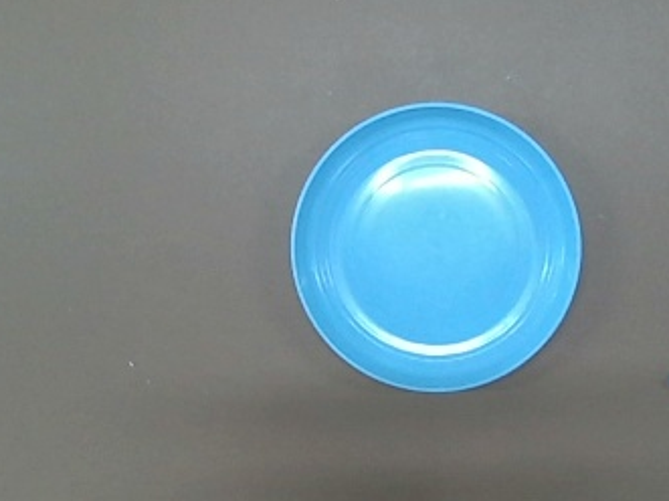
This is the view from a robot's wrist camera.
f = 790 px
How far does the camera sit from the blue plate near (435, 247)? 54.9 centimetres
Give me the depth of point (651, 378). 53.8 centimetres
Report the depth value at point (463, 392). 55.7 centimetres
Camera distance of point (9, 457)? 60.8 centimetres
